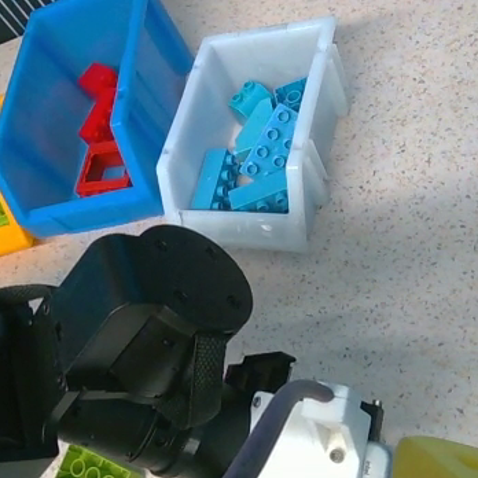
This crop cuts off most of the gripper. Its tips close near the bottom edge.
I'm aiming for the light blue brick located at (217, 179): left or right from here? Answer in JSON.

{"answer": "right"}

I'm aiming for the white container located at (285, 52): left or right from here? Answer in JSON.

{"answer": "right"}

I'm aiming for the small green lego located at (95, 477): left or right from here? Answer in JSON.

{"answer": "left"}

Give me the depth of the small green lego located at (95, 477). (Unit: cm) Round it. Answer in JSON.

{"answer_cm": 41}

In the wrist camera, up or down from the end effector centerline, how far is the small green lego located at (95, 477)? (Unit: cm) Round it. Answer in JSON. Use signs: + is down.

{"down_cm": 26}

